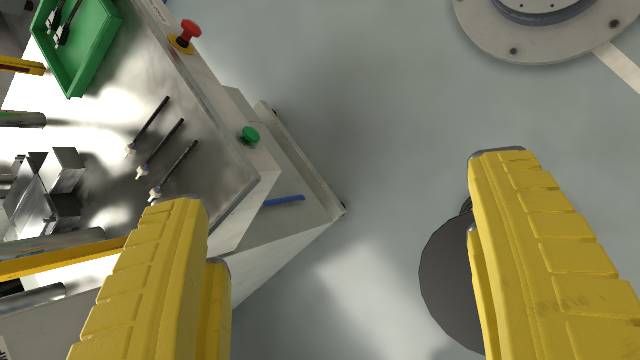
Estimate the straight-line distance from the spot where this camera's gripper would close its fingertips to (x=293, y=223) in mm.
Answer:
1000

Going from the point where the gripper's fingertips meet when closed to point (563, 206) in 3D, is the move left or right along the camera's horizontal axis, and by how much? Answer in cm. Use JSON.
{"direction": "right", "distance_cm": 5.3}

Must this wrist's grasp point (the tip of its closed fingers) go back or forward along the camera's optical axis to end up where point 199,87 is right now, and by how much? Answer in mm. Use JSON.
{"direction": "forward", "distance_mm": 496}

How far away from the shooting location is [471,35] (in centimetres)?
121.3

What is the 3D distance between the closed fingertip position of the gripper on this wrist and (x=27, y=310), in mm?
482

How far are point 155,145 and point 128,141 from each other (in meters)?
0.078

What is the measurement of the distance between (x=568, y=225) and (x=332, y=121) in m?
1.466

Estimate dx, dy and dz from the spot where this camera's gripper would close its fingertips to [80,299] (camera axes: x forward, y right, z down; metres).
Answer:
(0.348, -0.316, 0.136)

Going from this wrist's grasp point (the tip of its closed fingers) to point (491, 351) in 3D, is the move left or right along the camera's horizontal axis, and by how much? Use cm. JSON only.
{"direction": "right", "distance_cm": 3.7}

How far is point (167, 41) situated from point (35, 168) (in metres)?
0.425

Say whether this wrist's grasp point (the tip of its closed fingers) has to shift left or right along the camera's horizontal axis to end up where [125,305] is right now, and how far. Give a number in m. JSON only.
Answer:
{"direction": "left", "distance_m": 0.053}

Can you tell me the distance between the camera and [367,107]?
57.30 inches

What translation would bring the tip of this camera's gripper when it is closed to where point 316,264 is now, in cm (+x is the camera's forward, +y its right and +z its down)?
(147.2, -2.2, 33.9)

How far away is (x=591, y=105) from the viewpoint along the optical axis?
3.630 feet

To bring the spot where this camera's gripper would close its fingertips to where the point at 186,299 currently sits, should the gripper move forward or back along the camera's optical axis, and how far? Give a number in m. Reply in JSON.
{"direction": "back", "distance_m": 0.049}

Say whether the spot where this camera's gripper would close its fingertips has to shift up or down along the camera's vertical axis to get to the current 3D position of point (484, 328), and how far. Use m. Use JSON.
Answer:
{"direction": "down", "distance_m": 0.026}

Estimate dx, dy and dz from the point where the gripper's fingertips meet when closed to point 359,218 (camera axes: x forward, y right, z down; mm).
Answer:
(1357, 148, 133)

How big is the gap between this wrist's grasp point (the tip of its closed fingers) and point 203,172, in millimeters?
517

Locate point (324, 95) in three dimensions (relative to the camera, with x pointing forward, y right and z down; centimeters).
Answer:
(154.5, 1.8, -34.1)

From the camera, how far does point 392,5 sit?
4.531 feet
